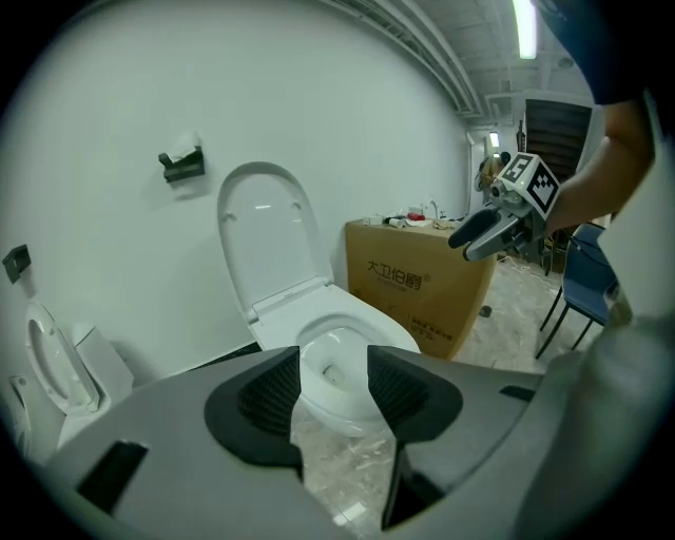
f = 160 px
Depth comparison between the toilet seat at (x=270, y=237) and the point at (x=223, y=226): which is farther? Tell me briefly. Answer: The toilet seat at (x=270, y=237).
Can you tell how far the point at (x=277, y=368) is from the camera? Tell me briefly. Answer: About 0.077 m from the camera.
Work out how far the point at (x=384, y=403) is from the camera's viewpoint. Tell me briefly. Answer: Its depth is about 0.074 m.
